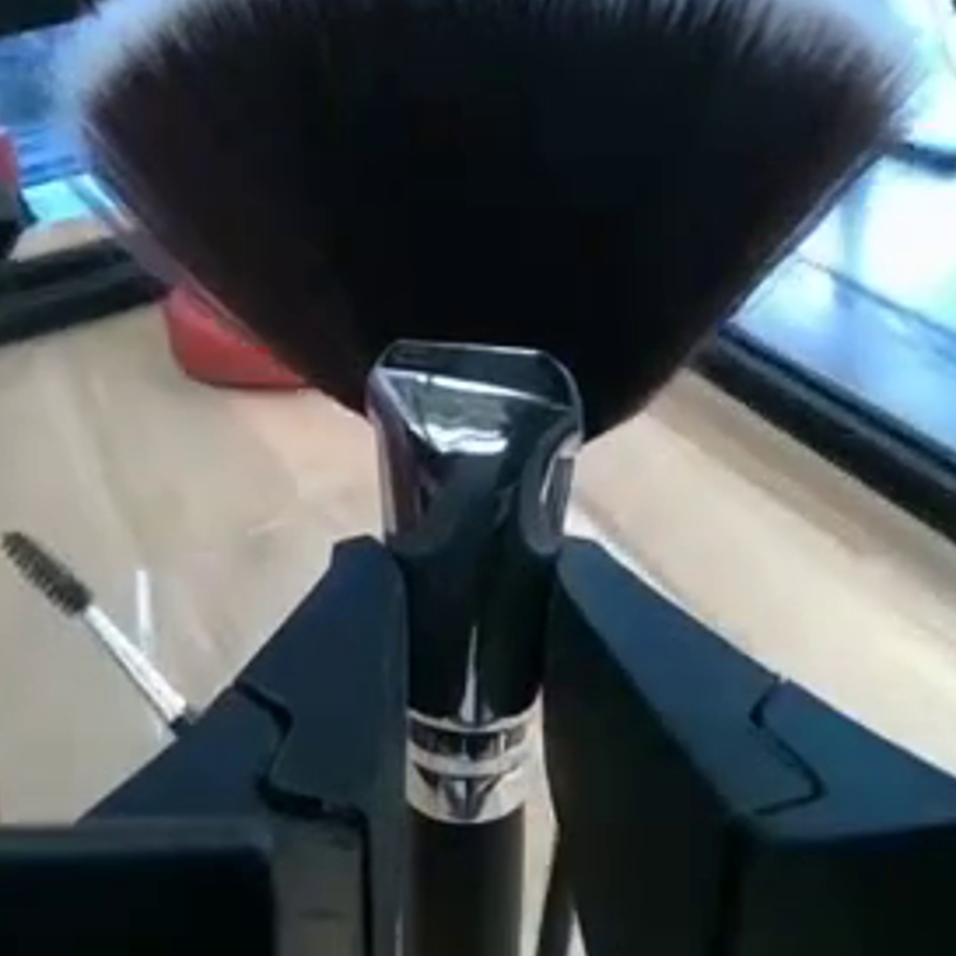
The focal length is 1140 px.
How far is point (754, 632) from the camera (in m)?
0.36
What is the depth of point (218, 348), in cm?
54.5
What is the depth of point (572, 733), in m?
0.09
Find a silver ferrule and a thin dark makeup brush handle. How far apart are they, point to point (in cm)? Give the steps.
Silver ferrule: pixel (474, 404), depth ≈ 9.8 cm
Thin dark makeup brush handle: pixel (467, 856), depth ≈ 10.9 cm
Gap in the image plane ≈ 4.3 cm
Depth gap = 10.9 - 9.8 = 1.1 cm
Straight-line distance = √(gap in the image plane² + depth gap²) = √(4.3² + 1.1²) = 4.4 cm
